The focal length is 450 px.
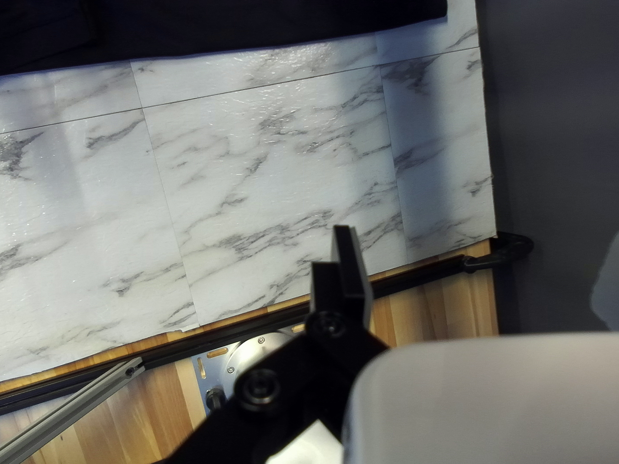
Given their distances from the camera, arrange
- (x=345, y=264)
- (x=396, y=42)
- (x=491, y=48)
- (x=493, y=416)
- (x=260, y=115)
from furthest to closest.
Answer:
(x=491, y=48), (x=396, y=42), (x=260, y=115), (x=345, y=264), (x=493, y=416)

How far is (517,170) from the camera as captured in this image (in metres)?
0.678

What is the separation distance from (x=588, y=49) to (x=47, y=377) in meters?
0.746

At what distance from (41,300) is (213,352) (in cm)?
21.5

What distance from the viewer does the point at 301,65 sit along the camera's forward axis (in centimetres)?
56.3

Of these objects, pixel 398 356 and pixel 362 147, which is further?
pixel 362 147

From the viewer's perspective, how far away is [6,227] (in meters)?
0.486

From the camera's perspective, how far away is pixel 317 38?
0.558m

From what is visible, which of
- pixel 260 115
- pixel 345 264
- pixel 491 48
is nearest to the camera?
pixel 345 264

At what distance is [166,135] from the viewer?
1.724ft

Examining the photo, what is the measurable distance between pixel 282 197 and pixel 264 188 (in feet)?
0.088

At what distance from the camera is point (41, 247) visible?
0.501 m

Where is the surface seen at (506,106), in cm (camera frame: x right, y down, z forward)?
(28.0, -17.9, 66.1)

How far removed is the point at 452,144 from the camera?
2.136ft

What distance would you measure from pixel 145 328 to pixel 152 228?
4.99 inches

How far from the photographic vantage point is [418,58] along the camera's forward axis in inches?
24.08

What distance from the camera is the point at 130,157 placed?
517 mm

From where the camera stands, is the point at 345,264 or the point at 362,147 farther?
the point at 362,147

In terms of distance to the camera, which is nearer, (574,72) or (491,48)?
(574,72)

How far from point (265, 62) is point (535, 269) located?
49.8 centimetres

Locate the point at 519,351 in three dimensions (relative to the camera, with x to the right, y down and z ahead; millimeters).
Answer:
(36, 20, 79)

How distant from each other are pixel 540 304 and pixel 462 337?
0.423ft

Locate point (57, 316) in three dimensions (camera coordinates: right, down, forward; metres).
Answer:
(-0.296, 0.100, 0.518)
